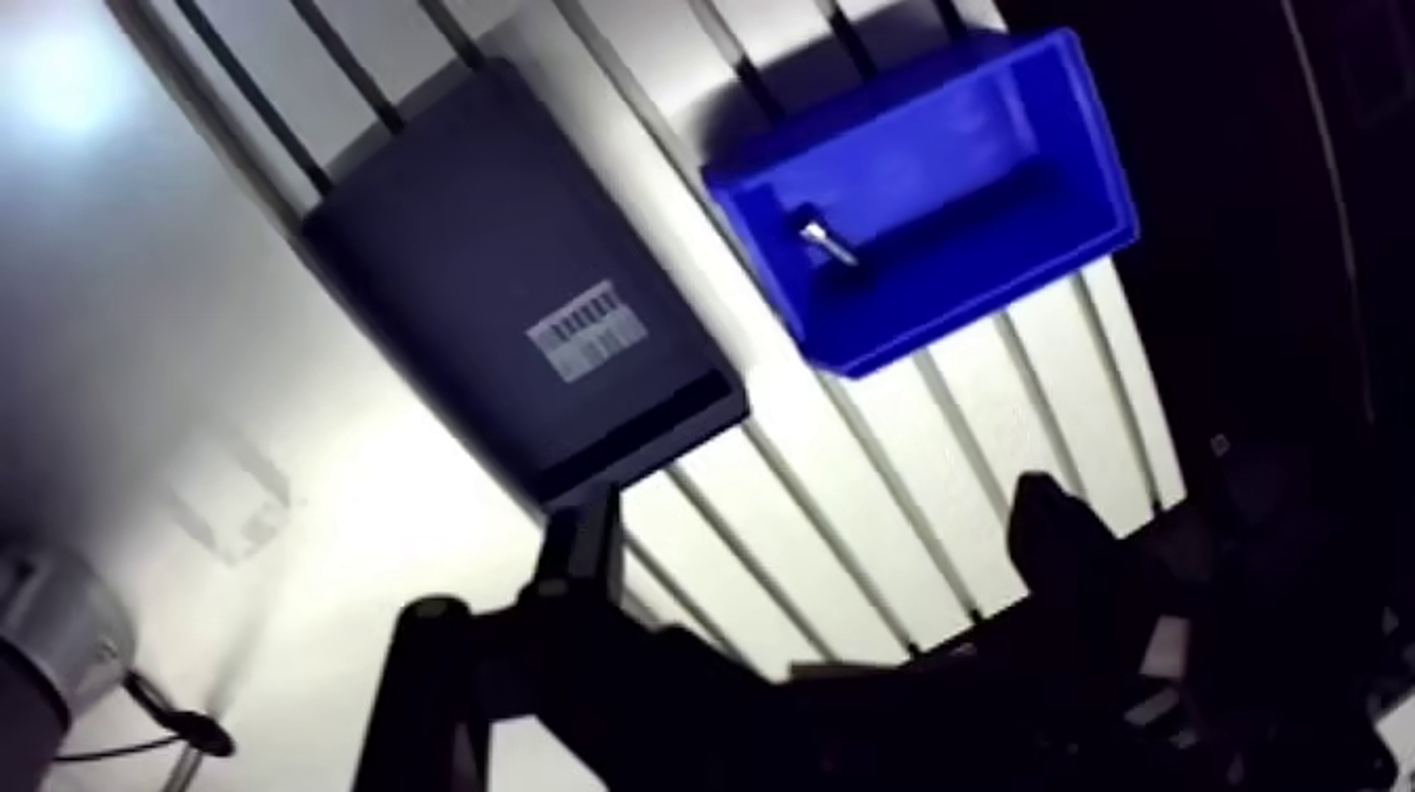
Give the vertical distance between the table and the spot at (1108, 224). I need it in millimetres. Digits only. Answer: 64
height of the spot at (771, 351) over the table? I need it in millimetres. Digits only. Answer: 0
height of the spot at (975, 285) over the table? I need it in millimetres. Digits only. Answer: 52
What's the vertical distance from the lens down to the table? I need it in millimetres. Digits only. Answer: 374
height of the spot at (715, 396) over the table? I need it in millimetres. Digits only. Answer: 19
